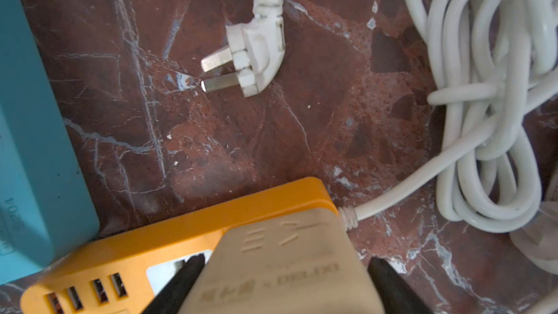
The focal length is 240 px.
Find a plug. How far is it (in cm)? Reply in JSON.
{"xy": [256, 49], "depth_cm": 11.5}
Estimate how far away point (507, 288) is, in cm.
16.2
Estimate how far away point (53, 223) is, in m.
0.12
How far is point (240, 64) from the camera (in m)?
0.11
